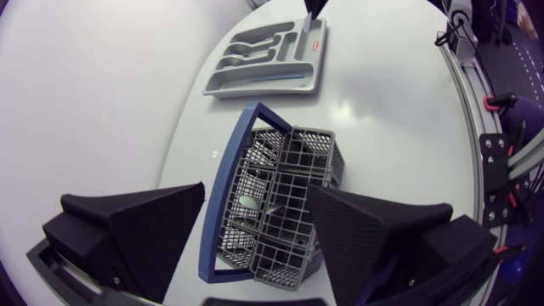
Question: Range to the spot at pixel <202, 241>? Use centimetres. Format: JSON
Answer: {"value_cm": 16.4}

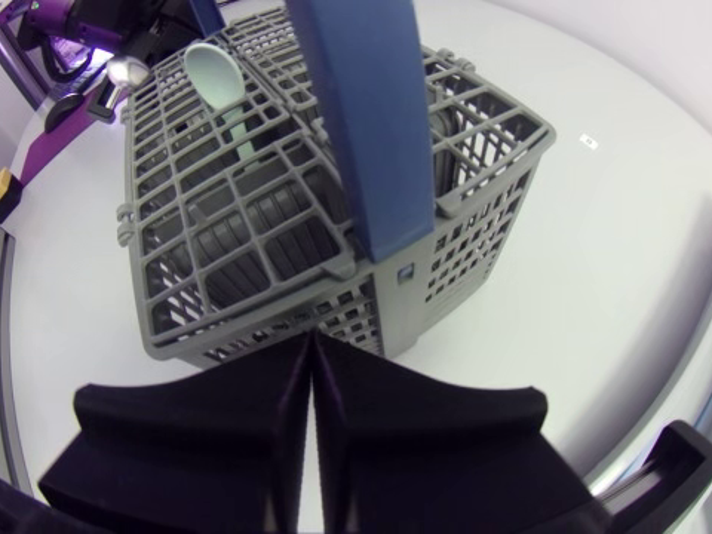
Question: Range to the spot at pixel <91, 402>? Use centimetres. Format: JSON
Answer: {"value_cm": 3.3}

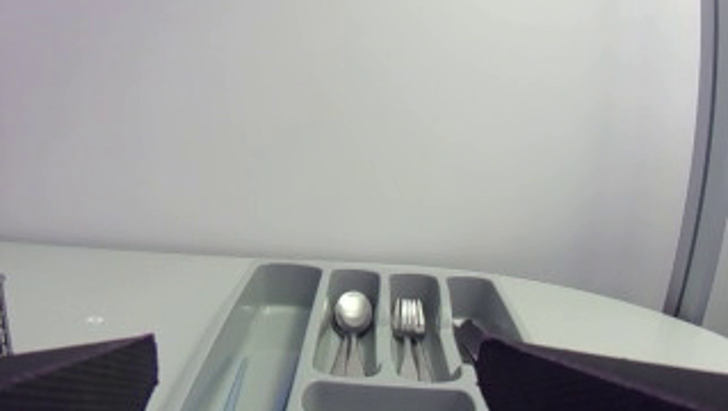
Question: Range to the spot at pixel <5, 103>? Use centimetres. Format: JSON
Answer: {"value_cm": 70.4}

